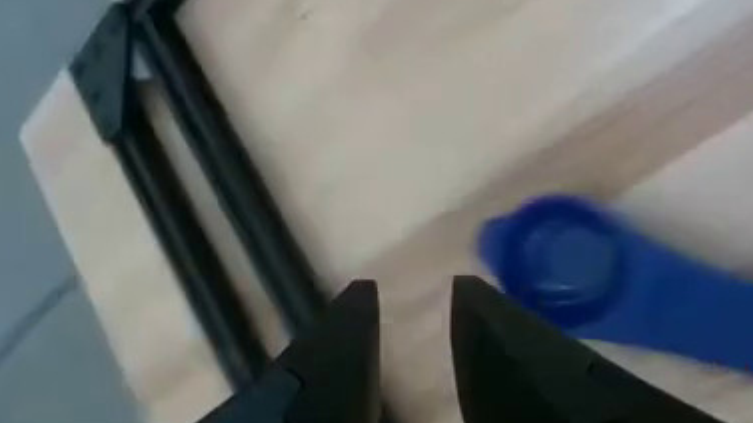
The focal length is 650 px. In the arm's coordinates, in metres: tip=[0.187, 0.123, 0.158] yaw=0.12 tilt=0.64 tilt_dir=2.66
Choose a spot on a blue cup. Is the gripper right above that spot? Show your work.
Blue cup: pixel (646, 292)
Going straight down, the gripper lands at: (599, 241)
Error right in the image ≈ 0.017 m
Error up in the image ≈ -0.017 m
Image right, in the arm's axes = (cos(yaw), sin(yaw)) = (cos(0.12), sin(0.12)) = (0.993, 0.120)
Image up, in the arm's axes = (-sin(yaw), cos(yaw)) = (-0.120, 0.993)
Move = error right · image right + error up · image up = 0.017 · (0.993, 0.120) + (-0.017) · (-0.120, 0.993) = (0.019, -0.015) m
New position = tip + move = (0.187, 0.123) + (0.019, -0.015) = (0.206, 0.108) m
Length of the move = √(0.019² + (-0.015)²) = 0.024 m
Lined up (within 0.02 m)? 0.024 ≥ 0.02, so no
